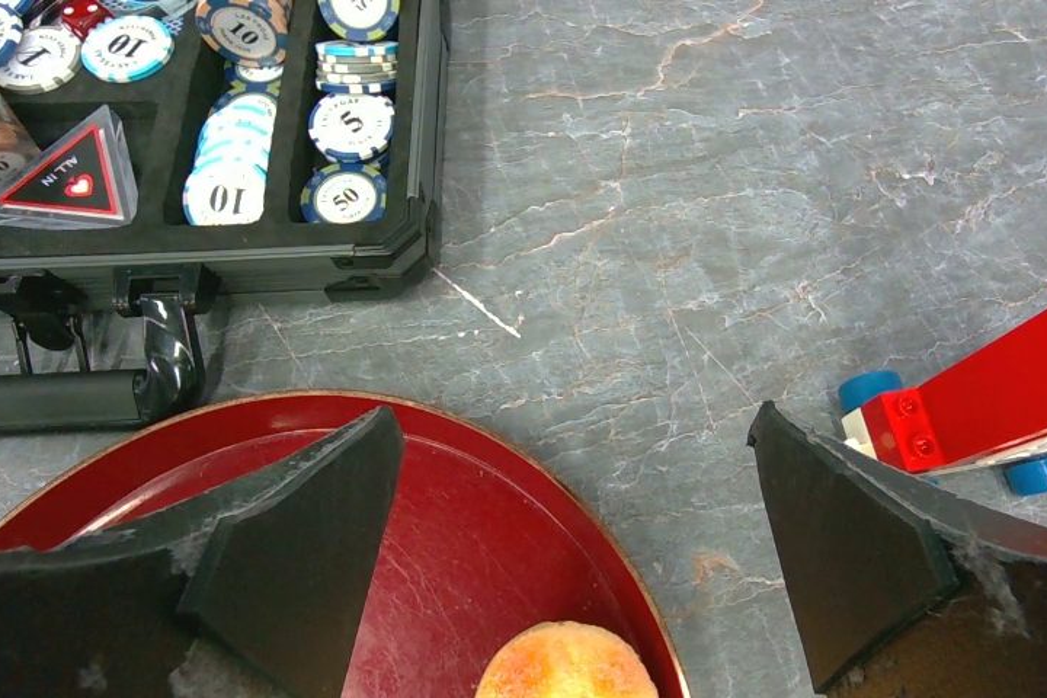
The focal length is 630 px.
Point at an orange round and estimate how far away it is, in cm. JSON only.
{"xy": [566, 660], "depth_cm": 21.6}
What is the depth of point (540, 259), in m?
0.319
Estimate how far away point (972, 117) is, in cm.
36.5
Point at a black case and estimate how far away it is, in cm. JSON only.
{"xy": [151, 268], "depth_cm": 25.6}
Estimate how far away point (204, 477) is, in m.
0.269
